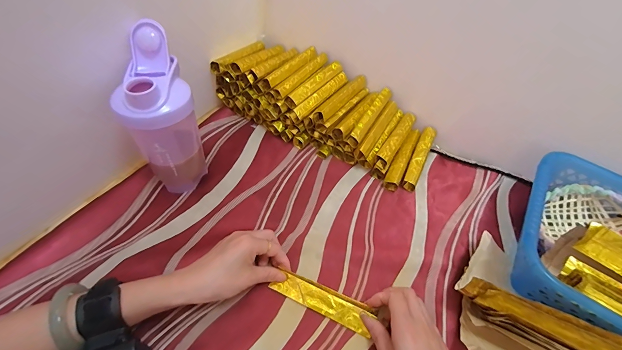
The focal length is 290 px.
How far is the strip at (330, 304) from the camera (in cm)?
34.5
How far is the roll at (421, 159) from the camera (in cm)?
48.9
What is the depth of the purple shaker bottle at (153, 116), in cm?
38.4
